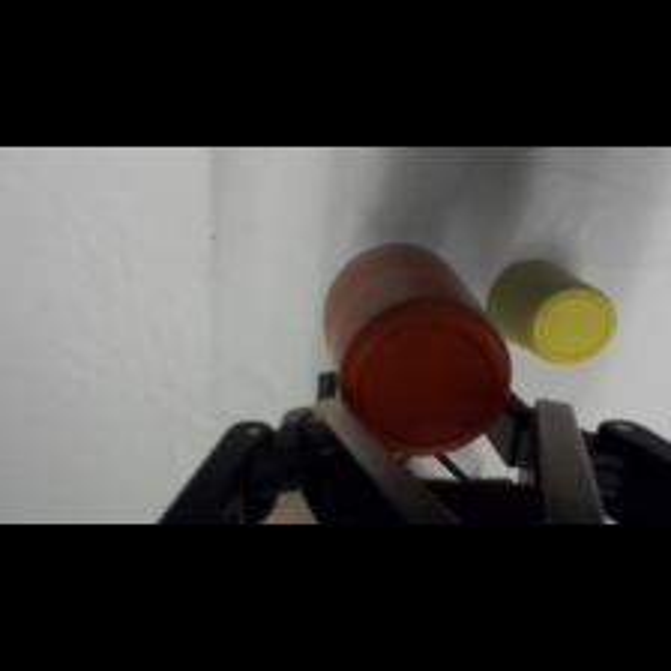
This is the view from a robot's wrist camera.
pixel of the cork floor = not in view
larger camera distance the orange cup @ [414, 363] or the spot at [106, 429] = spot at [106, 429]
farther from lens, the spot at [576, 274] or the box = box not found
range to the spot at [28, 423] (cm) = 43.5
yellow cup pixel = [552, 310]
